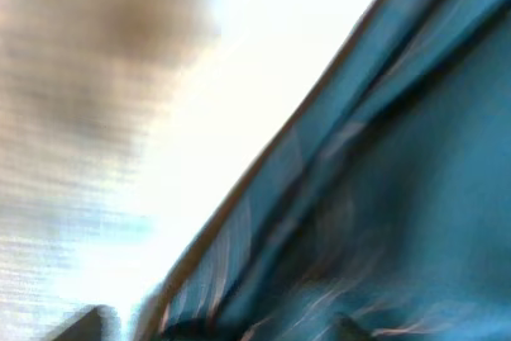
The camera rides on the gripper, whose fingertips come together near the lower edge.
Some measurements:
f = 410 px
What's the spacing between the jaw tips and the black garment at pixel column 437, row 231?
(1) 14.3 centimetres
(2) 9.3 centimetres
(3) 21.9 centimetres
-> 2
